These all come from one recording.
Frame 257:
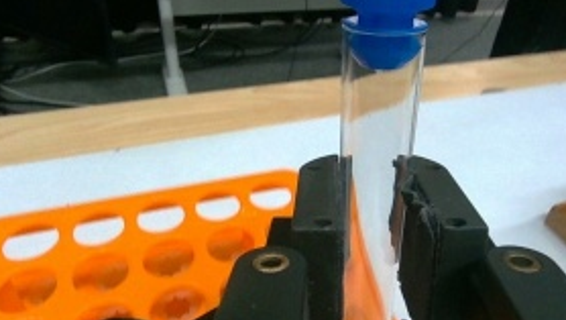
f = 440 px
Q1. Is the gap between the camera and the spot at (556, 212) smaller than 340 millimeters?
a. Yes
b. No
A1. a. Yes

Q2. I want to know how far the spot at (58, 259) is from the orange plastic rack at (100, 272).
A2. 15 millimeters

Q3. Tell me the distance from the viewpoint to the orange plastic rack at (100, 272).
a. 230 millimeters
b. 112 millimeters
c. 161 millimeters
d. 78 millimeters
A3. c. 161 millimeters

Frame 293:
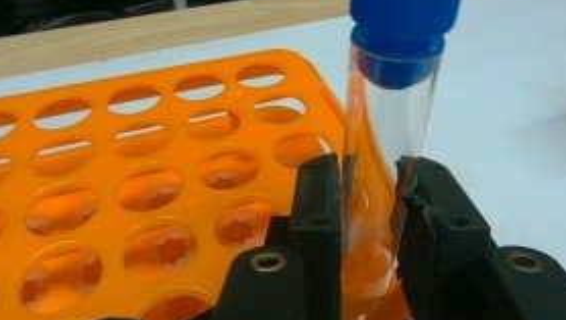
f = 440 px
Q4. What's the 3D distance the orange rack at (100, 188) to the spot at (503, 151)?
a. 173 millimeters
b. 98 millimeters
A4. a. 173 millimeters

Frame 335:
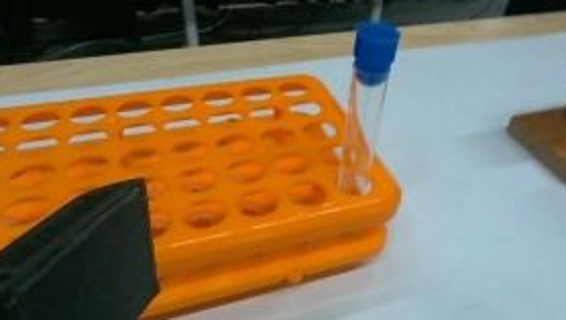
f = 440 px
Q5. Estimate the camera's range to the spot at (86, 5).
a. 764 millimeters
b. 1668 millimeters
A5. b. 1668 millimeters

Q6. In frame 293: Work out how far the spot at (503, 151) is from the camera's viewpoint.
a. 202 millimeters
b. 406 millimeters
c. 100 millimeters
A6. a. 202 millimeters

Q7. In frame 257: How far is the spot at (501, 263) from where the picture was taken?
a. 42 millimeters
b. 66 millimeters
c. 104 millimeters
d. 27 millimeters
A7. b. 66 millimeters

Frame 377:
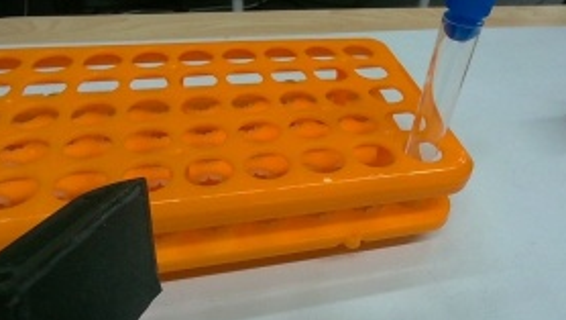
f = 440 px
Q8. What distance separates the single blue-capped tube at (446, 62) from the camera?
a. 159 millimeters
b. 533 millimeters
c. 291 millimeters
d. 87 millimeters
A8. a. 159 millimeters

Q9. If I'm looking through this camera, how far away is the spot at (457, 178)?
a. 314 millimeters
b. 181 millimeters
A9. b. 181 millimeters

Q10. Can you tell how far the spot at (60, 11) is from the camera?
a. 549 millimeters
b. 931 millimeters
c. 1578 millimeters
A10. c. 1578 millimeters

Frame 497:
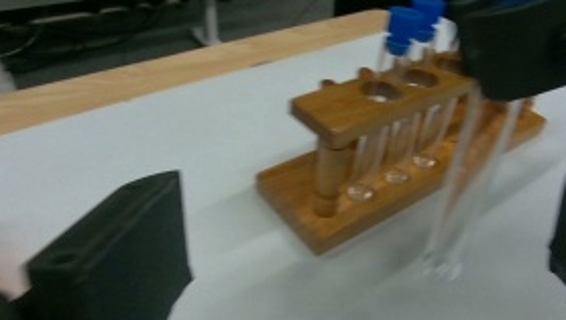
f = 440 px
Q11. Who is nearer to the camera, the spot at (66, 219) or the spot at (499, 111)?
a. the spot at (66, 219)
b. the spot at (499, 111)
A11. b. the spot at (499, 111)

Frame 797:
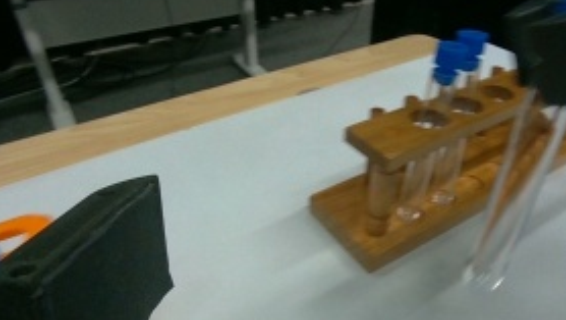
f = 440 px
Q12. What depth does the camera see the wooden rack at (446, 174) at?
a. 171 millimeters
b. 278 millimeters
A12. b. 278 millimeters

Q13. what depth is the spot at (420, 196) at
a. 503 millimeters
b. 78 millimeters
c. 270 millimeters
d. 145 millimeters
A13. c. 270 millimeters

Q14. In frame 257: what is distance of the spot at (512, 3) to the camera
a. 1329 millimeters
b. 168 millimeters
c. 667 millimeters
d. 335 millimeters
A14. a. 1329 millimeters

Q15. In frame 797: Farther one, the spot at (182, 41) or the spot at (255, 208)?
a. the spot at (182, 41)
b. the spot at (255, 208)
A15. a. the spot at (182, 41)

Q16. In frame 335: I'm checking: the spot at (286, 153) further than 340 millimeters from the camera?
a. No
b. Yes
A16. a. No

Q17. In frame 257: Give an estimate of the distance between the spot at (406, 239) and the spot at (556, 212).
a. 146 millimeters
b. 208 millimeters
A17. b. 208 millimeters

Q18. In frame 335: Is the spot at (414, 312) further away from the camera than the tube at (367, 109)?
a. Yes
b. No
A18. a. Yes

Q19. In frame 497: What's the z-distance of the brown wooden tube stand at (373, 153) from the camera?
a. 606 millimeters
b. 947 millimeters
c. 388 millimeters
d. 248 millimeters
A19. d. 248 millimeters

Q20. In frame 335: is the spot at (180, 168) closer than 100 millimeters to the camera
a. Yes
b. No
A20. b. No

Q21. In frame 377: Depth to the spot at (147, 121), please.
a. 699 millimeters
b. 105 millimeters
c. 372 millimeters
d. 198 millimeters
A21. d. 198 millimeters

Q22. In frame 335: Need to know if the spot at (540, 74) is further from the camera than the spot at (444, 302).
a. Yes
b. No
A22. a. Yes

